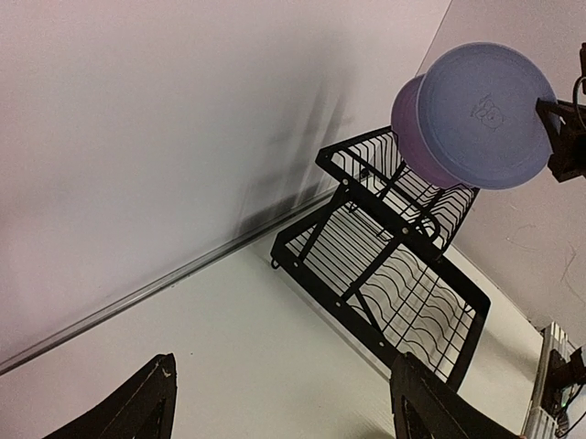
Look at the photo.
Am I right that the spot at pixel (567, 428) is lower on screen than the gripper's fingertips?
Yes.
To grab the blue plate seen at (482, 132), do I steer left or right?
Pretty sure it's right.
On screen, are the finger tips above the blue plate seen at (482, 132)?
No.
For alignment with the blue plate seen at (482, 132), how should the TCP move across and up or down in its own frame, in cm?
Move the gripper 26.8 cm to the right and 3.8 cm up.
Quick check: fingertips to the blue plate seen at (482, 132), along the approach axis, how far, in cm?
It's 30.6 cm.
